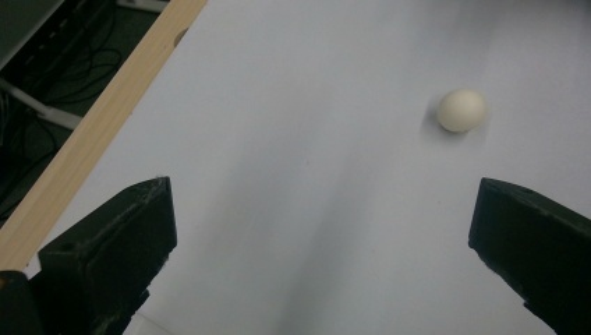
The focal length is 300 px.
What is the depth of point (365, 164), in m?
0.292
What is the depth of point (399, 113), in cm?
30.8
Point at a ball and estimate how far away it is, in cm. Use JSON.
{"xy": [460, 109], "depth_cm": 25.9}
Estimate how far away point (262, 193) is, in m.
0.301
